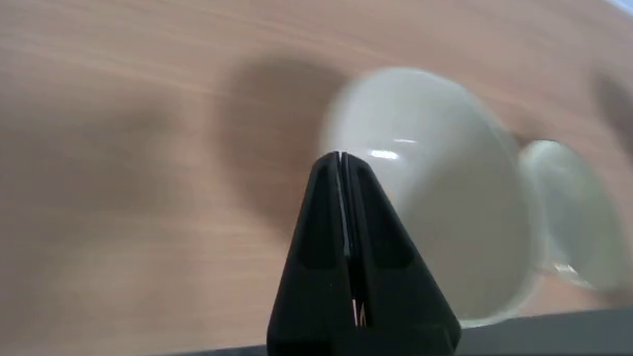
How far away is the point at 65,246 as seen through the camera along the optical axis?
16.4cm

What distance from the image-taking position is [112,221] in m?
0.176

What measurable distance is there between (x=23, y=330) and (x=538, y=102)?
1.640ft

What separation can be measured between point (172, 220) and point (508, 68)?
0.398 metres

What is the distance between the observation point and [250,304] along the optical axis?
19.5 centimetres

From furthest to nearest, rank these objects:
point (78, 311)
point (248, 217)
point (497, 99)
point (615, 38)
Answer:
point (615, 38), point (497, 99), point (248, 217), point (78, 311)

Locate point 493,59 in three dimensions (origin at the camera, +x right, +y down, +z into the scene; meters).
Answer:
(0.200, -0.135, 0.387)

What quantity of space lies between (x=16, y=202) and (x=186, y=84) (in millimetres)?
108

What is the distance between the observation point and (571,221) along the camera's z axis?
0.346m

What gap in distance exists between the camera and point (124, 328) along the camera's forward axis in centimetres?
16.6

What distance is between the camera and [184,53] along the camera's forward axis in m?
0.220

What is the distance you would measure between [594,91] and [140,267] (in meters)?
0.609

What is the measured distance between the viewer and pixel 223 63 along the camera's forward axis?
0.231m

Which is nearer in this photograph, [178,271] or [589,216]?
[178,271]

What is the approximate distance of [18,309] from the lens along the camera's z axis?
15.1 centimetres

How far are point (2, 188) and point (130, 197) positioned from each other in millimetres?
54

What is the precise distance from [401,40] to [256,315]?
271 millimetres

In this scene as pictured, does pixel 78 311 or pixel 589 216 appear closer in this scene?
pixel 78 311

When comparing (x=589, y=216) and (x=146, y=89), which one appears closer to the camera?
(x=146, y=89)

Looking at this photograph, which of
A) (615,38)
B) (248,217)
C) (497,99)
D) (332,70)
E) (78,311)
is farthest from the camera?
(615,38)

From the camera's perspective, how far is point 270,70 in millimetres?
246

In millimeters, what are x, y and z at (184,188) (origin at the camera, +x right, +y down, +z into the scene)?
(-76, 6, 196)

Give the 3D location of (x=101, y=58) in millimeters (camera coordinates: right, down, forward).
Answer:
(-124, -69, 196)
